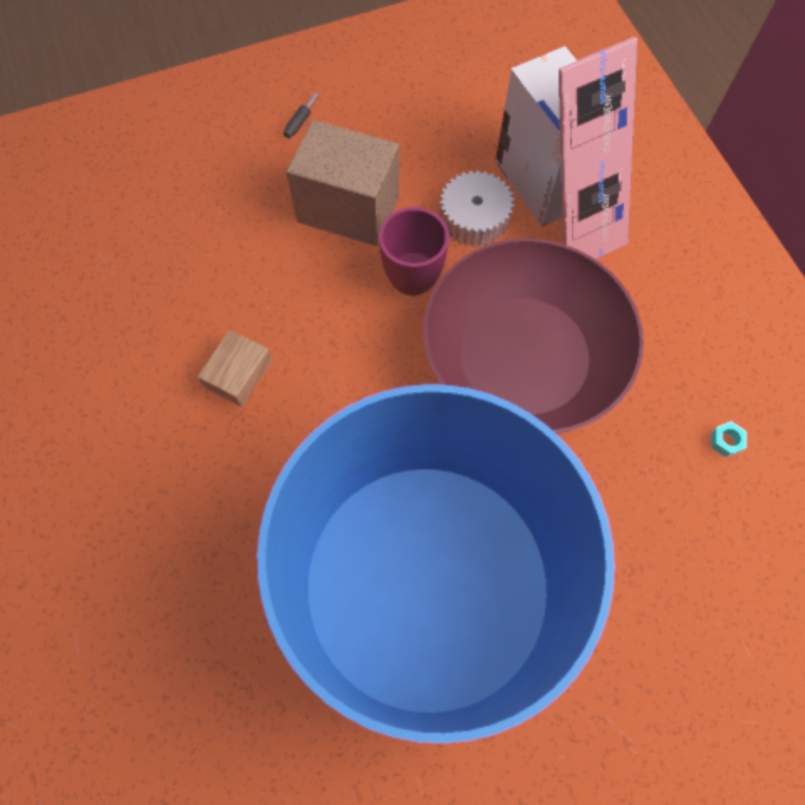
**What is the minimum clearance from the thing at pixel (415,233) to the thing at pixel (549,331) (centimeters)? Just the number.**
0.7

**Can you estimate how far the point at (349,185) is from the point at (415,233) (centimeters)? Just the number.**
6.0

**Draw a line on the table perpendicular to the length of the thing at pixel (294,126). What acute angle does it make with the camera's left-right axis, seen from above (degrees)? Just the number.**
27

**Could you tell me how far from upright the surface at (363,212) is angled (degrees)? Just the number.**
0

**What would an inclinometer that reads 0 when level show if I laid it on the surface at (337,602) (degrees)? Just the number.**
0

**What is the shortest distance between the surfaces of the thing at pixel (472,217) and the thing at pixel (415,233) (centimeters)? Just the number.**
2.0

